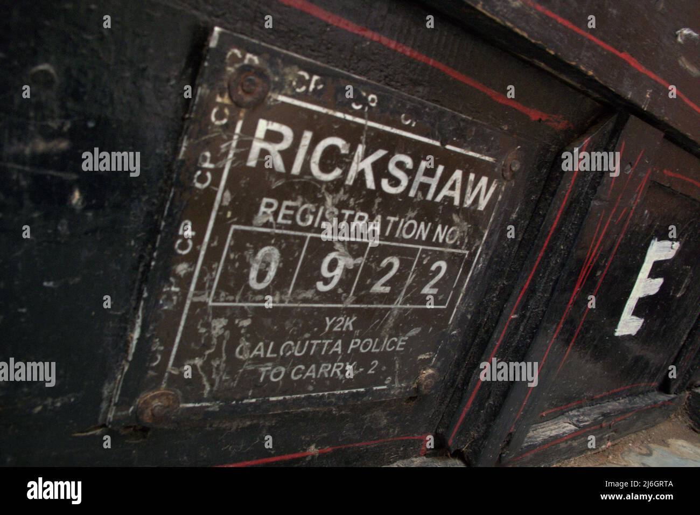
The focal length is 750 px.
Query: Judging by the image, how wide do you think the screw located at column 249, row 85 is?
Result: 1.2 cm
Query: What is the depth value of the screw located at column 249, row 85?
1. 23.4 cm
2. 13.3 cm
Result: 1
